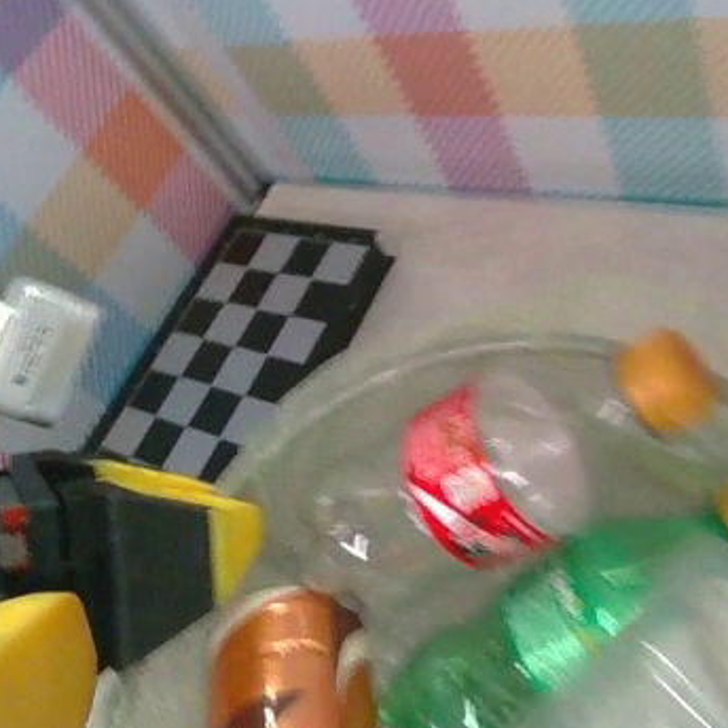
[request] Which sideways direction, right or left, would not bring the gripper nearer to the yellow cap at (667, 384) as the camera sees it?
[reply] left
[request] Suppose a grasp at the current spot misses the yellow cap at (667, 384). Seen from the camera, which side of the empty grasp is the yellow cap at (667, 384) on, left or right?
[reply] right
